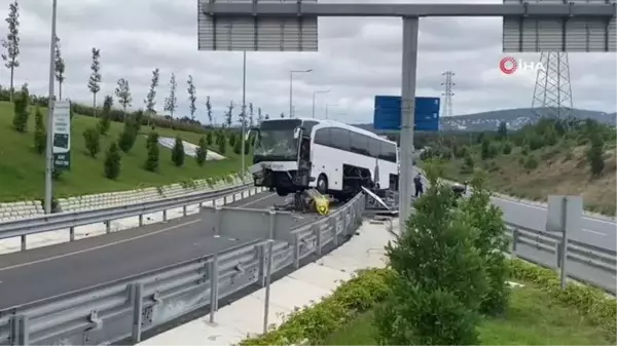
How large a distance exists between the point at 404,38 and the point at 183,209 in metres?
14.7

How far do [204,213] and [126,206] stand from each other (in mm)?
15375

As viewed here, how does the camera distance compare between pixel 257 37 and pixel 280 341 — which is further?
pixel 257 37

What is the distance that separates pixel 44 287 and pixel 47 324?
7264mm

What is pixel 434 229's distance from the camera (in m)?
8.69

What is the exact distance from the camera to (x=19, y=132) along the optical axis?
158ft

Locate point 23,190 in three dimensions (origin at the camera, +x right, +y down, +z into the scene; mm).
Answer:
(-11746, 720, 37719)

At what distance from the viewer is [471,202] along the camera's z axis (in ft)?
53.8

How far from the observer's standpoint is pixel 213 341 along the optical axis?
10633 mm

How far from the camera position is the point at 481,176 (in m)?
16.7

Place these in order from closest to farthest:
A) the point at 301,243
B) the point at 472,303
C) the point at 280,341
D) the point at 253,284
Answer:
the point at 472,303 < the point at 280,341 < the point at 253,284 < the point at 301,243

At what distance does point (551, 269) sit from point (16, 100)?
35.2m

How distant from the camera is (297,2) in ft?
67.2

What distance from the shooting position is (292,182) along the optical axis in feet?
126

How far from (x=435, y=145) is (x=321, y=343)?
9.22ft

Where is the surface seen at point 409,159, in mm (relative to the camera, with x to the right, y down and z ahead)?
(2485, -328, 22484)

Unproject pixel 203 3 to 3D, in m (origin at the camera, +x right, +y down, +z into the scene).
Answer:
(-2.36, -3.80, 20.53)

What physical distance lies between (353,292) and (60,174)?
102 feet

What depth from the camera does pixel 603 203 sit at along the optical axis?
61.2 meters

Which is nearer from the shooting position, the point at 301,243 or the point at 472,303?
the point at 472,303

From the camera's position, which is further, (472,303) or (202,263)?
(202,263)

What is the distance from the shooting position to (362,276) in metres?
16.4

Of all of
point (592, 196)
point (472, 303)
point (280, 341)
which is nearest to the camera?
point (472, 303)
